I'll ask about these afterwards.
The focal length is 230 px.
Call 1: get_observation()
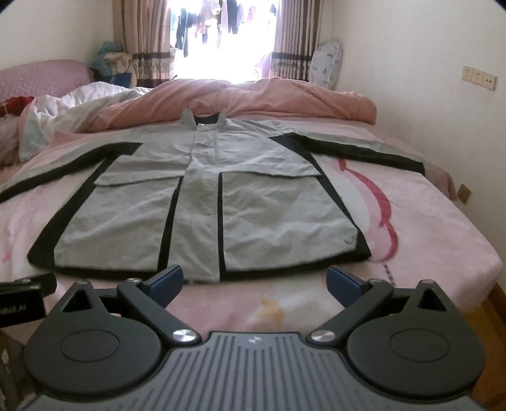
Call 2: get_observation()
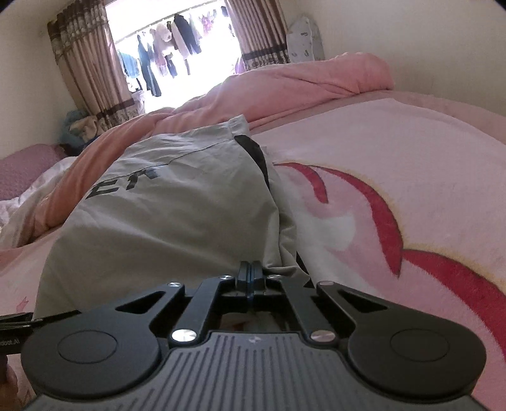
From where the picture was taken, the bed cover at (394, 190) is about 200 mm away.
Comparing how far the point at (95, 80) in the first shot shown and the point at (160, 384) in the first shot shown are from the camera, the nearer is the point at (160, 384) in the first shot shown.
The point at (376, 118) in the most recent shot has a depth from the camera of 373 mm.
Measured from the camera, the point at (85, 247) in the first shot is 247 mm away.
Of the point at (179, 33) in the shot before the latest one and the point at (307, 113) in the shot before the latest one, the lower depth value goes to the point at (307, 113) in the shot before the latest one.
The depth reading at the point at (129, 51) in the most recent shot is 2295 mm.
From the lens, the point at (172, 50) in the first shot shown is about 2094 mm away.
